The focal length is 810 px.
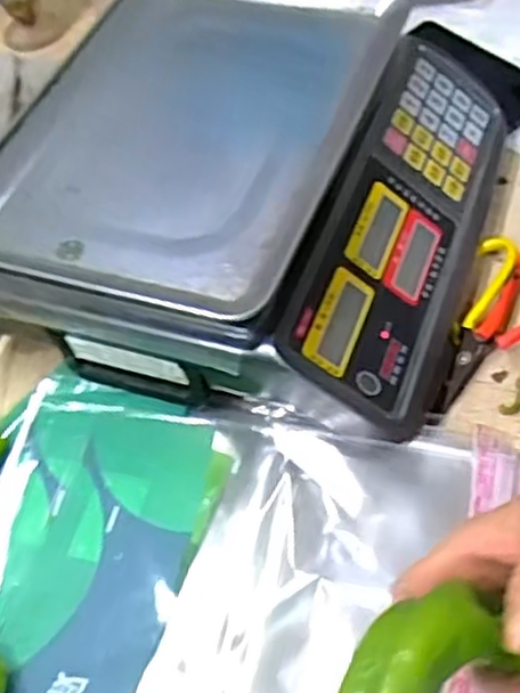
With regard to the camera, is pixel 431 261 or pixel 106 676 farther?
pixel 431 261

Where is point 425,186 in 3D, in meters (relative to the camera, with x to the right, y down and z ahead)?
(0.123, -0.118, 0.588)

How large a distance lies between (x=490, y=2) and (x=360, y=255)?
0.402m

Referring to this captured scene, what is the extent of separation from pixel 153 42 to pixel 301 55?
11.7 cm

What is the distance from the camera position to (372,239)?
1.790 feet

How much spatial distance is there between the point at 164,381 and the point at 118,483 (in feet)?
0.248

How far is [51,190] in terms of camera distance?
55.2cm

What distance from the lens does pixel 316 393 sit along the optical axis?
0.496 m

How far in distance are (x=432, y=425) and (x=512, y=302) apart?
0.121 meters

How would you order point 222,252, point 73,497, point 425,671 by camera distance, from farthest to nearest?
1. point 73,497
2. point 222,252
3. point 425,671

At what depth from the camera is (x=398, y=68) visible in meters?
0.604

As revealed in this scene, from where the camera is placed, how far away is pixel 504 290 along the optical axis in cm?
58.0

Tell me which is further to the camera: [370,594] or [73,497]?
[73,497]

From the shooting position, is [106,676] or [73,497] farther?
[73,497]

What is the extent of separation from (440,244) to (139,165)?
0.220 meters

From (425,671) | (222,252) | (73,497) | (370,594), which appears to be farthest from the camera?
(73,497)

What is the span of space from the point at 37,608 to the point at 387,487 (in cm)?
23.1

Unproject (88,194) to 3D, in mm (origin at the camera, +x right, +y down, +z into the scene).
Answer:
(-113, -101, 549)

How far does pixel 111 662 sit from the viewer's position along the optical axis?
1.595 ft

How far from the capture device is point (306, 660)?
462 mm

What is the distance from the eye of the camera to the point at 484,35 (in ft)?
2.482

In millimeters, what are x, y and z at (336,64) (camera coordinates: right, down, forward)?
(56, -205, 584)

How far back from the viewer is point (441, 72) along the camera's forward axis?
2.070 ft
